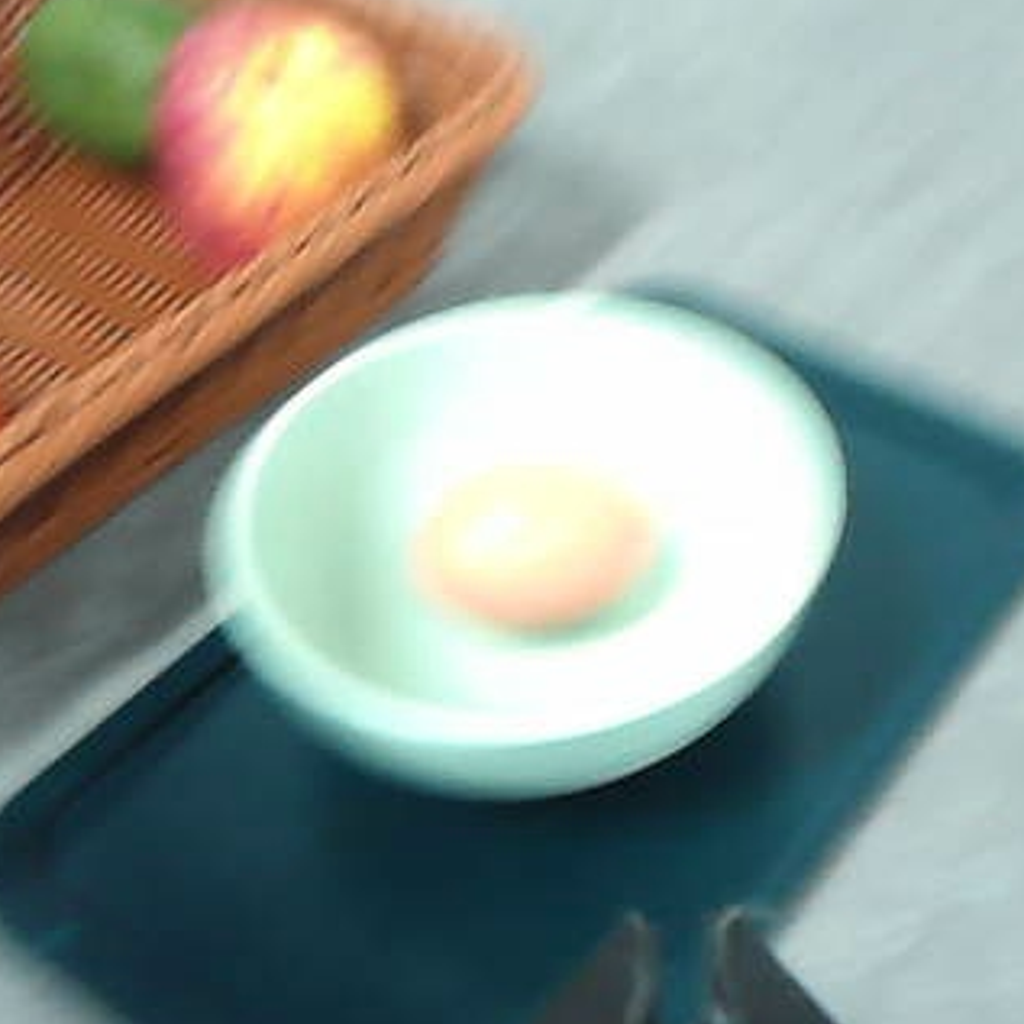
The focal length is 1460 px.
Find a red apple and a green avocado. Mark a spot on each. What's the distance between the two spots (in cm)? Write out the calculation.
Red apple: pixel (279, 101), depth ≈ 40.2 cm
Green avocado: pixel (101, 37), depth ≈ 44.8 cm
Gap across the image ≈ 7.5 cm
Depth gap = 44.8 - 40.2 = 4.6 cm
Distance = √(gap across the image² + depth gap²) = √(7.5² + 4.6²) = 8.8 cm
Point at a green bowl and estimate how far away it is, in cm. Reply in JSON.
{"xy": [637, 392], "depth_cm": 36.2}
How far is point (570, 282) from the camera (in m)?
0.472
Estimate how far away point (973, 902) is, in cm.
32.9
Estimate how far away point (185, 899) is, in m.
0.326
